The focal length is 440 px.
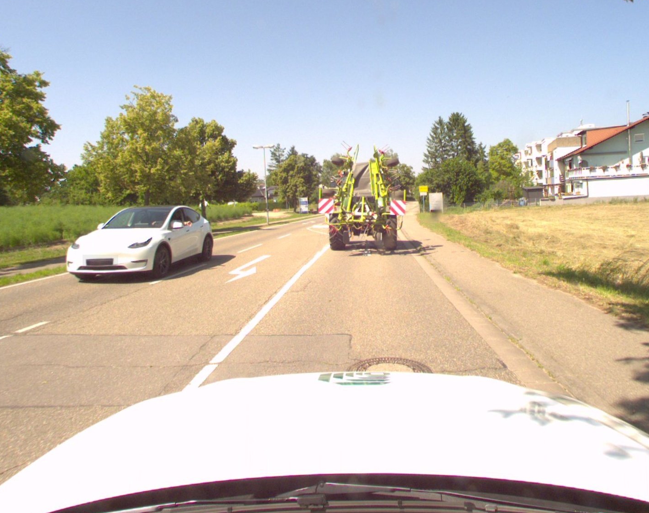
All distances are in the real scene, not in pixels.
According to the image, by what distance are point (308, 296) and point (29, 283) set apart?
6558 mm

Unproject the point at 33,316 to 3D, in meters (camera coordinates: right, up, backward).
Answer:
(-4.31, -0.84, -7.01)

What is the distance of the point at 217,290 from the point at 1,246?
22880 millimetres

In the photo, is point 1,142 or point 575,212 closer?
point 1,142

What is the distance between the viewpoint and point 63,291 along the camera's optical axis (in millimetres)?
8987

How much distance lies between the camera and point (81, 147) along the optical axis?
23.3 metres

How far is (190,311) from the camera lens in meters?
6.79

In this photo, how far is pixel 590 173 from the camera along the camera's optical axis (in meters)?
44.6

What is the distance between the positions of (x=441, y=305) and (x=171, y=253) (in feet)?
21.7

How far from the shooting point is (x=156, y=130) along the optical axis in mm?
24167

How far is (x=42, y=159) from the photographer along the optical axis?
15.7m

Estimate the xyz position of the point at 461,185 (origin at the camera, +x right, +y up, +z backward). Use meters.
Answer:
(16.39, 8.35, -51.22)

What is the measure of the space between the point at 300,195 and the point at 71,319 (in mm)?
64735

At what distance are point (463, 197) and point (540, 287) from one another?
155 feet

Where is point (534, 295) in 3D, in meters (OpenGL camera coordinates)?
(3.25, -0.58, -6.76)

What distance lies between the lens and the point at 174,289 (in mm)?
8838

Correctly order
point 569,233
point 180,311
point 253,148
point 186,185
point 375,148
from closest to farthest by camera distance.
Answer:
point 180,311, point 375,148, point 569,233, point 186,185, point 253,148

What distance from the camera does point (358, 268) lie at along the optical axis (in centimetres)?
1089

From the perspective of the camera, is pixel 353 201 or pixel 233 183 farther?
pixel 233 183

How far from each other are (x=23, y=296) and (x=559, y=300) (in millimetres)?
9205

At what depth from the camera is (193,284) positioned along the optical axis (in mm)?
9259

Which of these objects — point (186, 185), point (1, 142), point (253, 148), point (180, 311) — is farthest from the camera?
point (253, 148)

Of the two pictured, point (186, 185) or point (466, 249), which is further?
point (186, 185)
